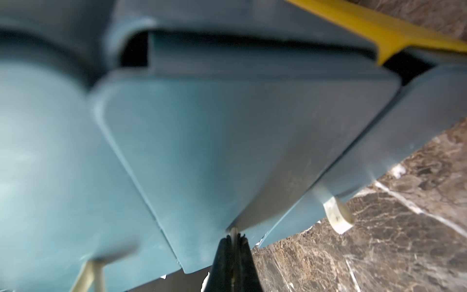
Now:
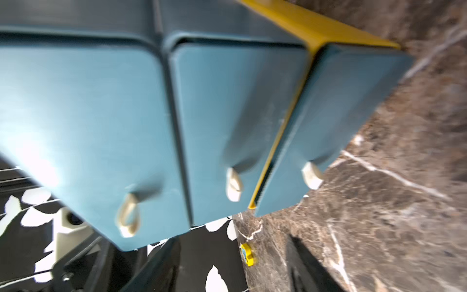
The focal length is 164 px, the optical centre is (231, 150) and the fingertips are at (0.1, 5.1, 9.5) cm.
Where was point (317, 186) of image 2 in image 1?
[344, 229]
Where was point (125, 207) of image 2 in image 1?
[82, 284]
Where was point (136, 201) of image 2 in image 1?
[100, 267]
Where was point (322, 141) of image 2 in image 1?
[354, 174]
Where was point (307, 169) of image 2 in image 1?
[330, 205]
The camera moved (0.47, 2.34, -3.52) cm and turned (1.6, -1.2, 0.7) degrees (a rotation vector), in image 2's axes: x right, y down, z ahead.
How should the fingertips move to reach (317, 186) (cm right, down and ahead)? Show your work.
Match in image 1: (344, 229)
Lens distortion: small
Corrected for the turn = (344, 229) rotated by (-1.6, 1.2, -0.7) degrees = (352, 235)
Shift in y = 235 - 186 = 49 px
Pixels from centre = 235 - 150 = 85 px
Depth = (focal length * move down - pixels from centre * move ahead) / shift = (164 * 2.34 - 85 * (-3.52)) / 49 = (383.76 - (-299.2)) / 49 = 682.96 / 49 = 13.9 cm
Right of the camera ~ 7.3 cm
Down from the camera ~ 2.9 cm
From the fingertips = (right, down, depth) - fingertips = (7.3, 2.9, 13.9) - (0.1, 5.1, 9.5) = (7.2, -2.2, 4.4) cm
Would closing now pinch that exact spot? no
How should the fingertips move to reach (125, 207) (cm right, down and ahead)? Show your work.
Match in image 1: (82, 284)
Lens distortion: small
Corrected for the turn = (82, 284) rotated by (-1.6, 1.2, -0.7) degrees = (86, 291)
Shift in y = 291 - 207 = 84 px
Pixels from centre = 291 - 150 = 141 px
Depth = (focal length * move down - pixels from centre * move ahead) / shift = (164 * 2.34 - 141 * (-3.52)) / 84 = (383.76 - (-496.32)) / 84 = 880.08 / 84 = 10.5 cm
Right of the camera ~ -6.7 cm
Down from the camera ~ 3.4 cm
From the fingertips = (right, down, depth) - fingertips = (-6.7, 3.4, 10.5) - (0.1, 5.1, 9.5) = (-6.8, -1.7, 1.0) cm
Would closing now pinch that exact spot? no
